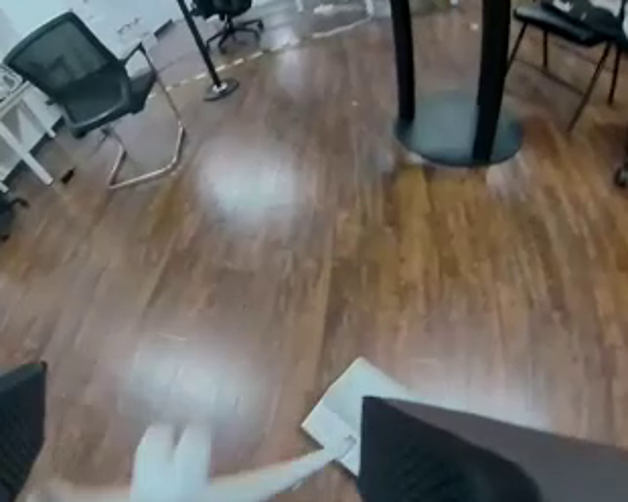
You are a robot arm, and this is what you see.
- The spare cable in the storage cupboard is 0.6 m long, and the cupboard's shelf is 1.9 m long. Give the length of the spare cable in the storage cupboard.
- 0.6 m
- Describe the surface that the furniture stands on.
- It stands on a shiny brown wood-look floor.
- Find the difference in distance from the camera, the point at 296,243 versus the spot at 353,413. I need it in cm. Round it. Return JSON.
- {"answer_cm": 38}
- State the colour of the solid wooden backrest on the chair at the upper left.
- It's not wooden; it's black mesh.
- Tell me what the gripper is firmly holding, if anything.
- Nothing that can be clearly seen.
